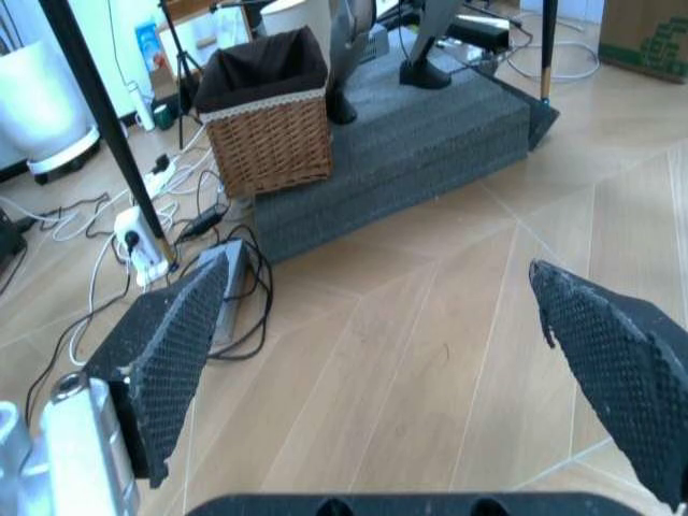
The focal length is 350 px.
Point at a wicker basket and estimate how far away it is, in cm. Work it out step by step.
Pixel: (271, 142)
Opposite edges: (215, 156), (328, 131)
Span in pixels = √((328 - 215)² + (156 - 131)²) = 116 px
Real span ≈ 28.7 cm
Distance from the camera = focal length · real span / span in pixels = 350 · 28.7 / 116 = 86.6 cm
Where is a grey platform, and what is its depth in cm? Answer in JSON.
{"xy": [416, 144], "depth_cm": 93.4}
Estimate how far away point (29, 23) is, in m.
2.000
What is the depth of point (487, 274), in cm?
74.4
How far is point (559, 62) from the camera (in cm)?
127.7
